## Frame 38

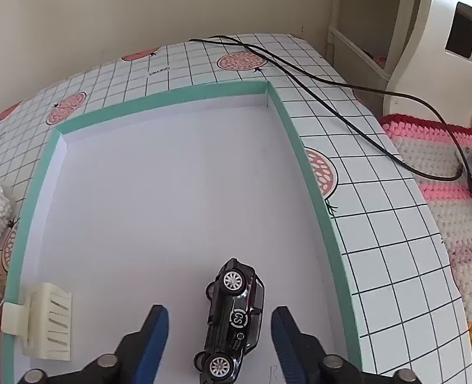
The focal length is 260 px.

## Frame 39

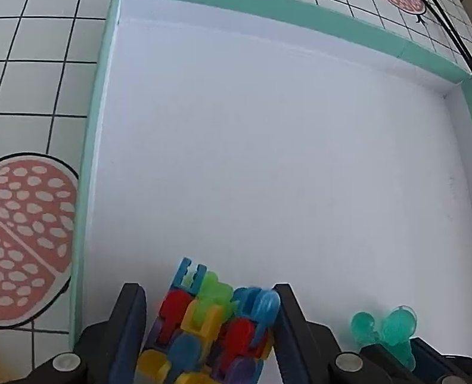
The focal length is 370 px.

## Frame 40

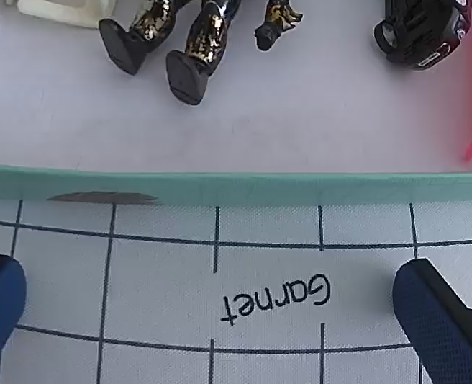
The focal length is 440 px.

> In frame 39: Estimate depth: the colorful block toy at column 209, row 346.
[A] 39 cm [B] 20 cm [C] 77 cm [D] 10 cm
D
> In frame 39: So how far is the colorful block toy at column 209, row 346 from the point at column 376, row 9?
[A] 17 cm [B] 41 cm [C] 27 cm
C
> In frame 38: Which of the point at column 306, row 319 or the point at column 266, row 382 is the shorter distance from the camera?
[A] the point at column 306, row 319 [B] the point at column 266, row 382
B
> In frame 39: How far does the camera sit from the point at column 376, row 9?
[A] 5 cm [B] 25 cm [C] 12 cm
B
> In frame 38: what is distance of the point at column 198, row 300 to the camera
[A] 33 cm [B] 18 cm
B
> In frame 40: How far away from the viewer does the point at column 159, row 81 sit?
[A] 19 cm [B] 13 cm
B
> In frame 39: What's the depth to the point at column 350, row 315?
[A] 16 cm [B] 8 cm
A
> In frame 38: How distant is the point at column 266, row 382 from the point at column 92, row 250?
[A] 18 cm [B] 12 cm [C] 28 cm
A
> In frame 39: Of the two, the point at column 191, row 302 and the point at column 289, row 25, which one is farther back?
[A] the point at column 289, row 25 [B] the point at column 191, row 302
A
